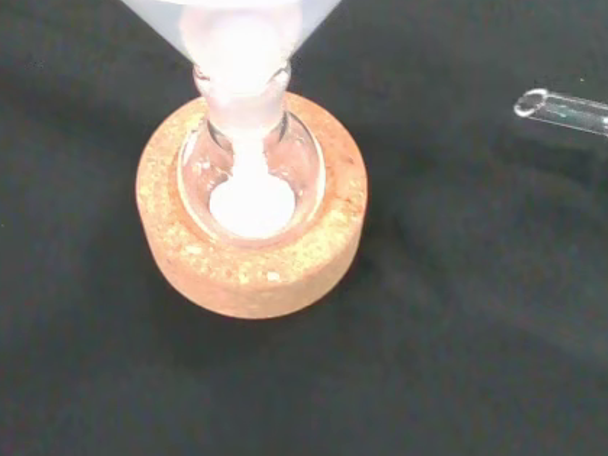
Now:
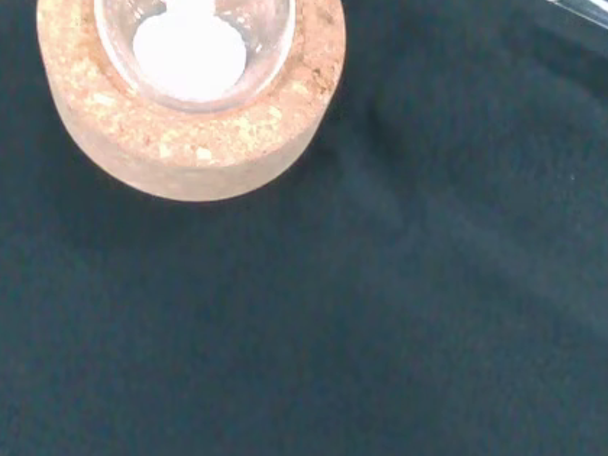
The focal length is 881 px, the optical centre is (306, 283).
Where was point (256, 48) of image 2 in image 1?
[300, 192]
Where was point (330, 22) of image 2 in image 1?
[352, 163]
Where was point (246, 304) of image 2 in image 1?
[325, 392]
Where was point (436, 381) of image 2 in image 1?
[491, 430]
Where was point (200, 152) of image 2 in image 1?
[270, 275]
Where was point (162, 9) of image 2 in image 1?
[226, 178]
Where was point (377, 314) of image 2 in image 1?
[431, 383]
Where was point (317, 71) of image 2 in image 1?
[348, 200]
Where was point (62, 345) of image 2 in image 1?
[186, 445]
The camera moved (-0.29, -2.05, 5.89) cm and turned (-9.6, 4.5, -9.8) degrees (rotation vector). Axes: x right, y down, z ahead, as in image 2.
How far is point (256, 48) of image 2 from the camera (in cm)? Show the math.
In image 1: (300, 192)
Lens distortion: small
With the camera's turn undone = (300, 192) rotated by (9.6, -4.5, 9.8) degrees = (259, 33)
Shift in y = 33 - 48 = -15 px
Pixels from centre = 33 - 283 = -250 px
Depth = (focal length × move down - pixels from centre × move ahead) / shift = (881 × (-2.05) - (-250) × 5.89) / (-15) = (-1806.05 - (-1472.5)) / (-15) = -333.55 / (-15) = 22.2 cm
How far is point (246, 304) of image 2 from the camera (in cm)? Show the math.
In image 1: (325, 392)
Lens distortion: small
With the camera's turn undone = (325, 392) rotated by (9.6, -4.5, 9.8) degrees = (250, 240)
Shift in y = 240 - 304 = -64 px
Pixels from centre = 240 - 283 = -43 px
Depth = (focal length × move down - pixels from centre × move ahead) / shift = (881 × (-2.05) - (-43) × 5.89) / (-64) = (-1806.05 - (-253.27)) / (-64) = -1552.78 / (-64) = 24.3 cm
